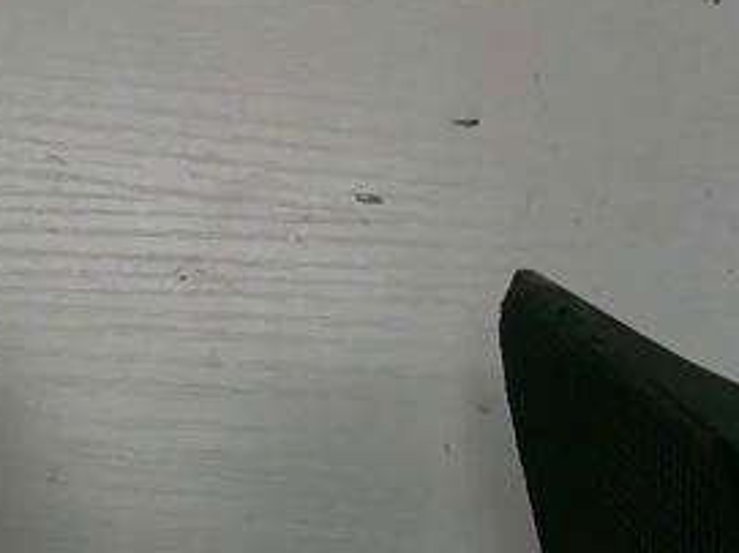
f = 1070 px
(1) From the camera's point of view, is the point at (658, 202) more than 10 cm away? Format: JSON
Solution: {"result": true}
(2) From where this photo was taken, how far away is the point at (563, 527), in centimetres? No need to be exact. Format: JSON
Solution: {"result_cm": 13}
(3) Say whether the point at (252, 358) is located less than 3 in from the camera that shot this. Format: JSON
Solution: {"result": false}
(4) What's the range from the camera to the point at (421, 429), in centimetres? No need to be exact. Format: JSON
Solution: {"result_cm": 17}
